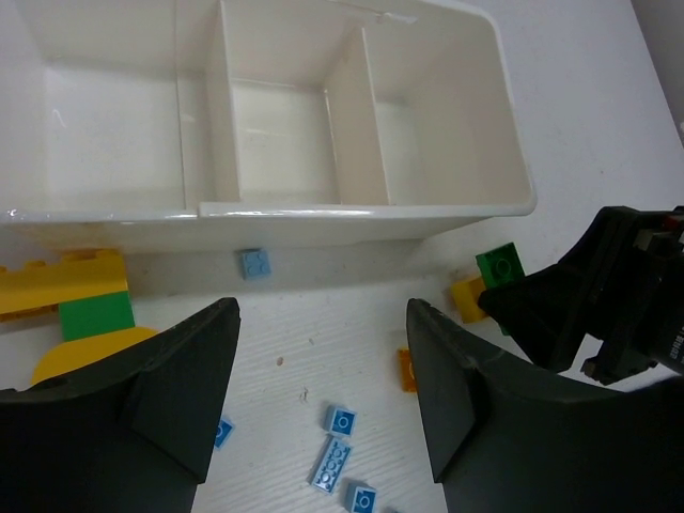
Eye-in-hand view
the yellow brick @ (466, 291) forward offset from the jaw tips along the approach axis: 10.2 cm
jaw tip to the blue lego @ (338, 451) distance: 15.8 cm
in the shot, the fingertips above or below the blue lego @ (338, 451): above
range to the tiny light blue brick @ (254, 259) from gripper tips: 12.8 cm
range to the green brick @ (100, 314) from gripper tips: 12.8 cm
